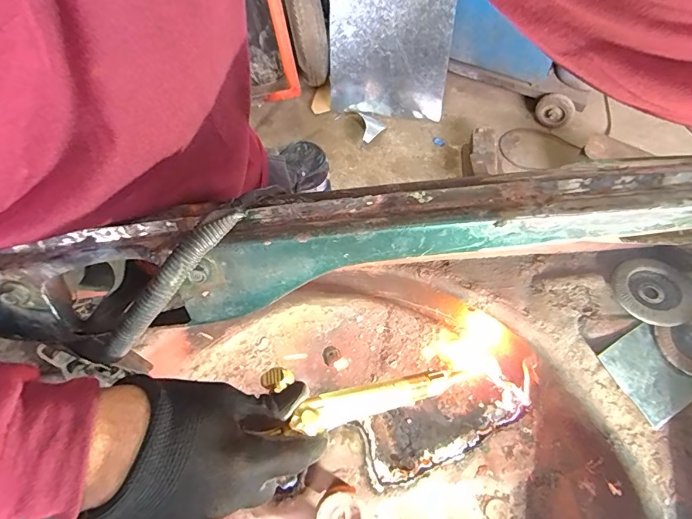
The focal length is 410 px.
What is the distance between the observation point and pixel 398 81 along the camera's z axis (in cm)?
169.7

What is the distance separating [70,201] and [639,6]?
1.025 feet

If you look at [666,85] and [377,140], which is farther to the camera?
[377,140]

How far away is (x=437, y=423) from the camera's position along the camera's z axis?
55.3cm

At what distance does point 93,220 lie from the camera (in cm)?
25.1

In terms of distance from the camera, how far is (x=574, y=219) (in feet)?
0.79

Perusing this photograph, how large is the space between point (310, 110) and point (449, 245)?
174.2 centimetres

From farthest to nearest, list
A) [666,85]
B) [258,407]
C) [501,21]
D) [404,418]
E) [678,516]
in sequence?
[501,21] → [404,418] → [678,516] → [258,407] → [666,85]

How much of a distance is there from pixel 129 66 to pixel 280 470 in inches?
9.55

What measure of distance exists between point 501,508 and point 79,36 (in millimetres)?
603

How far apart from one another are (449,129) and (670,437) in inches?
60.68

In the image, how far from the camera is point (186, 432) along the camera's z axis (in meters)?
0.25

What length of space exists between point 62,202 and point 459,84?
6.337 ft

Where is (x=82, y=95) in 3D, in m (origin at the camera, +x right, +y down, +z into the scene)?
(-0.122, -0.077, 0.205)

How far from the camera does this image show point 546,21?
0.23 m

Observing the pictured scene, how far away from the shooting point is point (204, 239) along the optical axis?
239mm

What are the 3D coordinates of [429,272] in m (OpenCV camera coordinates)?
(0.103, 0.015, 0.496)

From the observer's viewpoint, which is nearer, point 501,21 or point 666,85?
point 666,85

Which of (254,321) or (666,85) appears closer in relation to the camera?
(666,85)

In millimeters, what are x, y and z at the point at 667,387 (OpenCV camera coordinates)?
(342, 136, 408)

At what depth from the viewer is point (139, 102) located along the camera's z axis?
206 millimetres

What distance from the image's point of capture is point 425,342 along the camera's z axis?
0.59 m

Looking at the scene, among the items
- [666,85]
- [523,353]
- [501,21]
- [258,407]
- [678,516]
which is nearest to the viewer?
[666,85]
